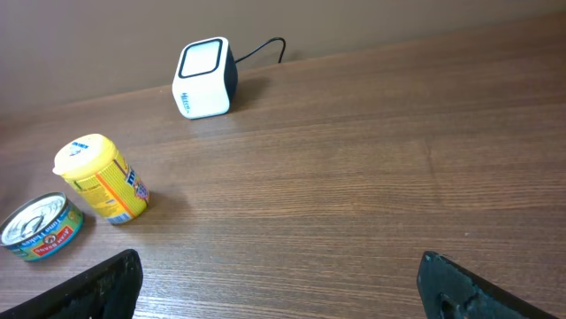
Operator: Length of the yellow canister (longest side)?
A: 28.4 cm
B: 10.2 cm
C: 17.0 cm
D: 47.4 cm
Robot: B
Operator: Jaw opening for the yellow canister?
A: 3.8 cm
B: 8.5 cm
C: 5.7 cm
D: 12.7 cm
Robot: C
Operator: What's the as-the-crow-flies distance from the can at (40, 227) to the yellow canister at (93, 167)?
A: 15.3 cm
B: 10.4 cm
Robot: B
